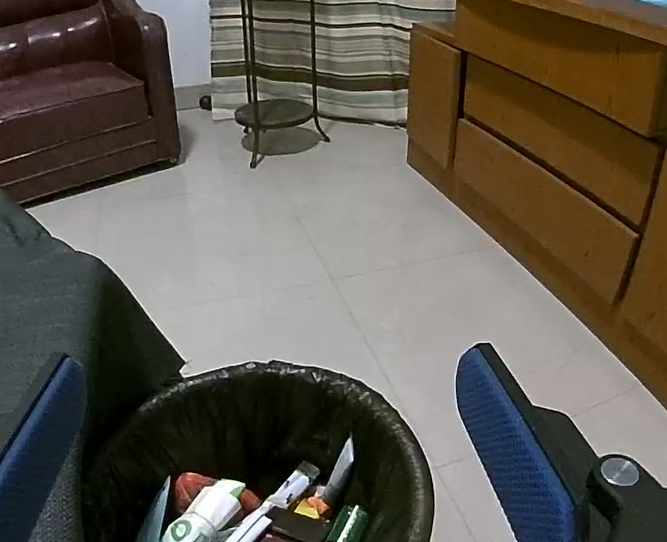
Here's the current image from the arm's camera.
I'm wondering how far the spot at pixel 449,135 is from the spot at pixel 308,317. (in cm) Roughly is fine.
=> 68 cm
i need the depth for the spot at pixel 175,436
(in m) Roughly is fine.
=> 0.41 m
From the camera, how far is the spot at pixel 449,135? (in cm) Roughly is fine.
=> 153 cm
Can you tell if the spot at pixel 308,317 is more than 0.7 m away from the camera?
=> yes
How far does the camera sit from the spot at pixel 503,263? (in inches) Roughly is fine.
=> 55 in
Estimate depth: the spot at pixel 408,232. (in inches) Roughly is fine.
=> 60 in
